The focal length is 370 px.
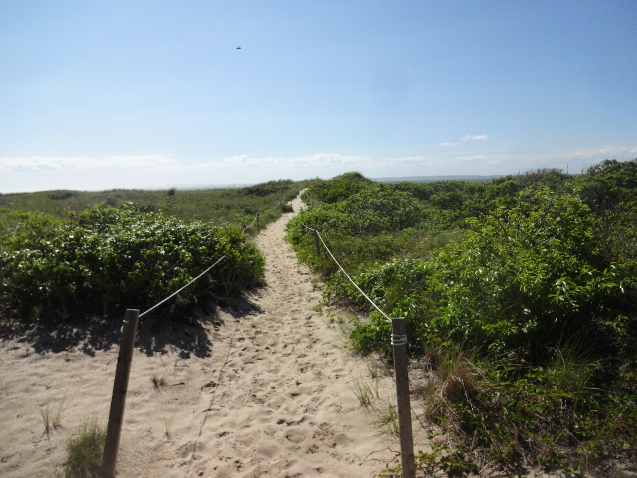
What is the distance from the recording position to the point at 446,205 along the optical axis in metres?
18.6

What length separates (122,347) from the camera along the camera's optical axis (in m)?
3.00

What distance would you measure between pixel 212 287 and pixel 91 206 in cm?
2016

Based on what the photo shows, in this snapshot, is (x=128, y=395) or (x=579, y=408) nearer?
(x=579, y=408)

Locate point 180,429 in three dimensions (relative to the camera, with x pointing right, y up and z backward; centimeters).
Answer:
(-146, -203, -391)

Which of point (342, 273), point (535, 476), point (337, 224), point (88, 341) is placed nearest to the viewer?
point (535, 476)

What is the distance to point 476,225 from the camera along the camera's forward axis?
608 centimetres

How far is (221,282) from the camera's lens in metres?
7.61

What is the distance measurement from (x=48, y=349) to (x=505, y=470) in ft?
18.3

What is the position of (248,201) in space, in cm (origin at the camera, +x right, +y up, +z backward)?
(-594, 318, -3112)

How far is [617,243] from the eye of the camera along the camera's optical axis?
187 inches

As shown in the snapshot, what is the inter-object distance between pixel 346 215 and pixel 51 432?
484 inches

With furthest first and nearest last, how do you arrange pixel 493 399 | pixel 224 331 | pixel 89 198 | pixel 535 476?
pixel 89 198 → pixel 224 331 → pixel 493 399 → pixel 535 476

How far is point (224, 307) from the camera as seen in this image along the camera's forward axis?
718cm

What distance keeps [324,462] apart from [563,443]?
6.69 ft

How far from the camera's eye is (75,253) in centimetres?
603

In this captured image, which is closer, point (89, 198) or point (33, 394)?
point (33, 394)

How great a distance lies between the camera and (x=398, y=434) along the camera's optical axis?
11.8 ft

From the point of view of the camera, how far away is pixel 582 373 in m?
3.38

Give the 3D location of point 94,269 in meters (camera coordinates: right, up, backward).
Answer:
(-3.59, -0.49, -5.89)

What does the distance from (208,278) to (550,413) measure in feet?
18.5

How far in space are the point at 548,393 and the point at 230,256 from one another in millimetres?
6167
